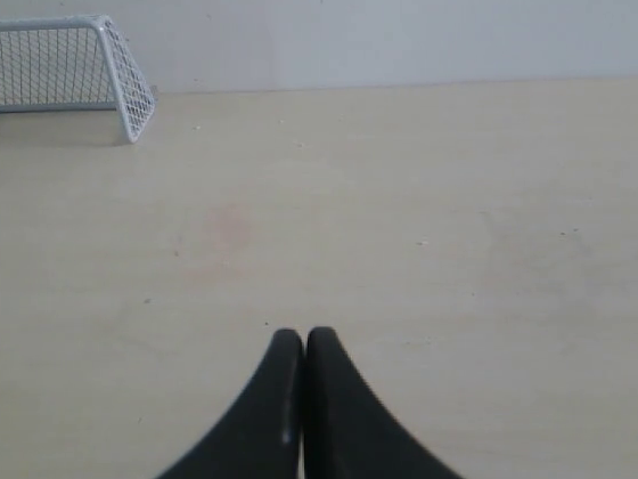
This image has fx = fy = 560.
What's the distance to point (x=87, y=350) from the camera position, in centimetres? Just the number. 35.7
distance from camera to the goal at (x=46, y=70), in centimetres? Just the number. 61.7
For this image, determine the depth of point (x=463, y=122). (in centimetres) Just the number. 58.3
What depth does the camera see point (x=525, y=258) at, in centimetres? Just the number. 40.9
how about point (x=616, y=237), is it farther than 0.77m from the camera no
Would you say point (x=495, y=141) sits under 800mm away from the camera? yes
